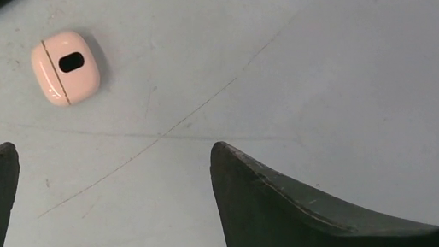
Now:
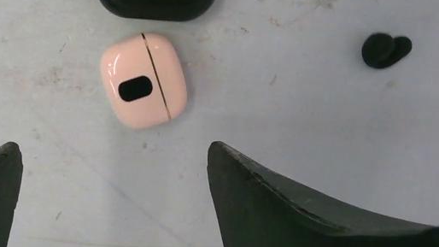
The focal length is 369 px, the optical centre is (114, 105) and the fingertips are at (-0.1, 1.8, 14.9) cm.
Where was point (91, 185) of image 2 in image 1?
[54, 142]
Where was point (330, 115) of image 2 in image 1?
out of view
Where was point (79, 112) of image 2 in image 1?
[7, 96]
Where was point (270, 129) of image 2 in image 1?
[140, 16]
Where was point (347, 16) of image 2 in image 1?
out of view
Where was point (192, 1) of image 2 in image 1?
out of view
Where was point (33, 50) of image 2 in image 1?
out of view
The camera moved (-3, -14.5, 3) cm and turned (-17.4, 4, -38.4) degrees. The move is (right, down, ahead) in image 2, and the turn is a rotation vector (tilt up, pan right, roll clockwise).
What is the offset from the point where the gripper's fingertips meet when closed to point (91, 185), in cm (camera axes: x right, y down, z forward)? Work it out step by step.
In image 1: (54, 142)
Lens distortion: small
With the camera's turn undone = (54, 142) rotated by (17.4, -4, 38.4) degrees = (54, -20)
Disparity in y = -20 - 185 = -205 px
Pixels from centre = -20 - 105 = -125 px
Depth = (focal length · move down - pixels from centre · move ahead) / disparity = (369 · (-14.5) - (-125) · 3) / (-205) = (-5350.5 - (-375)) / (-205) = -4975.5 / (-205) = 24.3 cm
Right of the camera = (x - centre x) · depth / focal length = (91 - 114) · 24.3 / 369 = -1.5 cm
Down from the camera = (y - centre y) · depth / focal length = (185 - 105) · 24.3 / 369 = 5.3 cm
From the fingertips = (right, down, depth) - fingertips = (-1.5, 5.3, 24.3) - (-0.1, 1.8, 14.9) = (-1.4, 3.5, 9.4) cm
Between the fingers? no
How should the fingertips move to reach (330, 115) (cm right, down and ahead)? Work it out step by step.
In image 1: out of view, so can't triangulate
Estimated depth ≈ 23.6 cm
Right of the camera = (x - centre x) · depth / focal length = (330 - 114) · 23.6 / 369 = 13.8 cm
Down from the camera = (y - centre y) · depth / focal length = (115 - 105) · 23.6 / 369 = 0.6 cm
From the fingertips = (right, down, depth) - fingertips = (13.8, 0.6, 23.6) - (-0.1, 1.8, 14.9) = (13.9, -1.2, 8.7) cm
Between the fingers? no
